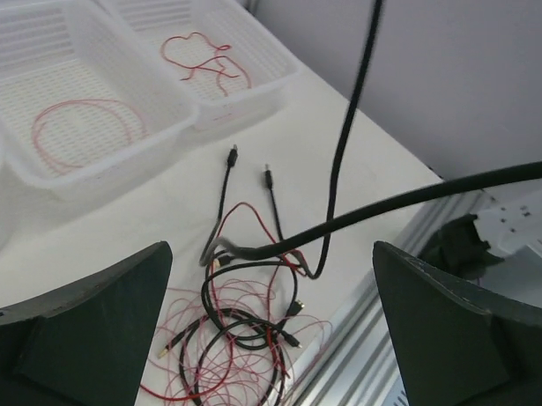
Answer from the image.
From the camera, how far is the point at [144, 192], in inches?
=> 22.0 in
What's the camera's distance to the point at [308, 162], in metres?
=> 0.694 m
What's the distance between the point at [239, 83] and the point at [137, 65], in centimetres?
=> 22.4 cm
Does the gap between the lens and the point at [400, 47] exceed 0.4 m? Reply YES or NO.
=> YES
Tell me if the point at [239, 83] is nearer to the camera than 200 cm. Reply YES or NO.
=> YES
